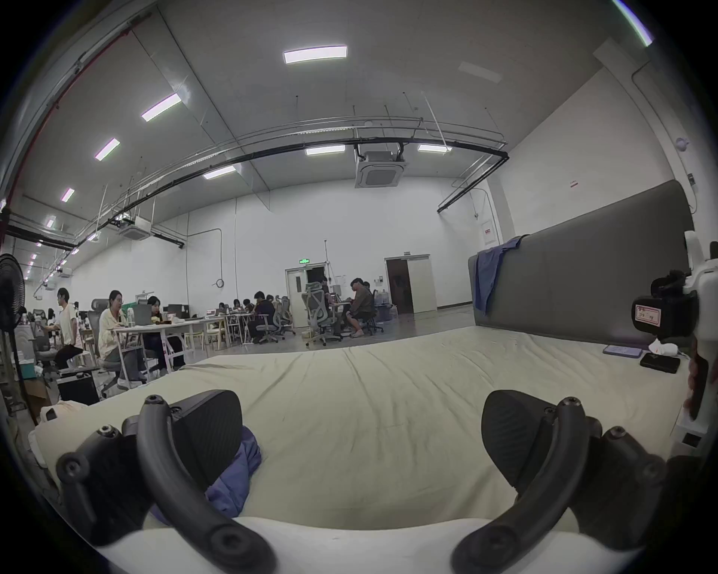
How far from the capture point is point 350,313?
4.486m

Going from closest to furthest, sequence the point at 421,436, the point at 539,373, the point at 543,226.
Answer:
the point at 421,436, the point at 539,373, the point at 543,226

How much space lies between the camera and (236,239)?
7.148m

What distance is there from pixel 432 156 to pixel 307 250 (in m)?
5.612

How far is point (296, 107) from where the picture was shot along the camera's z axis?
3646 millimetres

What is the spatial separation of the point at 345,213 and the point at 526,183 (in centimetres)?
671.1

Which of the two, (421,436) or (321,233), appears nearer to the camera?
(421,436)

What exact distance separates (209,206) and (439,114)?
904.7cm

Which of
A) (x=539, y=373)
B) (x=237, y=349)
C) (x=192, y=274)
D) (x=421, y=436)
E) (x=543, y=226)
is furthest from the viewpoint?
(x=192, y=274)

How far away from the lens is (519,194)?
5.764 metres

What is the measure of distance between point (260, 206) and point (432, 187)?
6.920m

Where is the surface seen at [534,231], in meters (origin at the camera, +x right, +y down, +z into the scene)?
(5.972, -1.926, 5.483)

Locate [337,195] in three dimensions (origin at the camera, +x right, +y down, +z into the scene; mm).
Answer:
(-845, -3468, 7522)

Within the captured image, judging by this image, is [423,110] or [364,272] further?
[364,272]

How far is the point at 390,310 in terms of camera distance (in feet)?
21.168

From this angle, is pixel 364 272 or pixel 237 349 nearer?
pixel 237 349

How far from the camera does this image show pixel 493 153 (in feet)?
12.220

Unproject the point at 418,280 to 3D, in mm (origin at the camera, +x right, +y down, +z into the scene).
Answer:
(2146, -245, 7544)

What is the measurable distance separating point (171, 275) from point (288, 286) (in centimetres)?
565.1

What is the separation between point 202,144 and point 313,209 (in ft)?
14.762

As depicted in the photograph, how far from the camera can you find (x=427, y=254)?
761.3 cm

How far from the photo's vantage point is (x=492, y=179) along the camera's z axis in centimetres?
656.3

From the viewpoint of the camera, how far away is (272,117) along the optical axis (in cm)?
377.4
